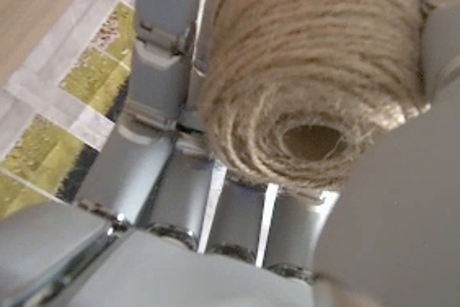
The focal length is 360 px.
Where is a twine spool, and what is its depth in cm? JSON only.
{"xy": [314, 75], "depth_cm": 7.9}
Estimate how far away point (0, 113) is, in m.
0.455
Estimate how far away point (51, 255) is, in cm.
6.7
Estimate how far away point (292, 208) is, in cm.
12.8
